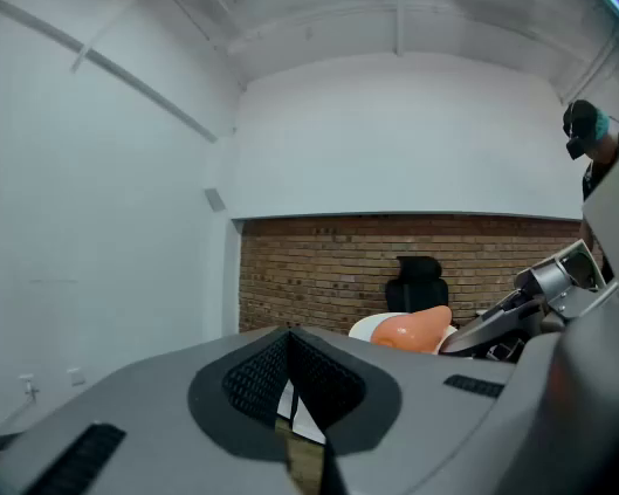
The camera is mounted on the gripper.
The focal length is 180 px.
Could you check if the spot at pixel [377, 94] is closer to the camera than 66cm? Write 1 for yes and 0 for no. 0
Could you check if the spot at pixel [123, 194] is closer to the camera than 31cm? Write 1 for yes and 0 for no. 0
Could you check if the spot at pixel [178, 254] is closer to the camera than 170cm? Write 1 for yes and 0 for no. 1
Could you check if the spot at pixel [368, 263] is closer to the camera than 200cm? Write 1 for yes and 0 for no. 1
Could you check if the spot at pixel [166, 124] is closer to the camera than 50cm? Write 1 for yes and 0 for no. 0
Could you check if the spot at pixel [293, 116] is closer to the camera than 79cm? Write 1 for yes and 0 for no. 0
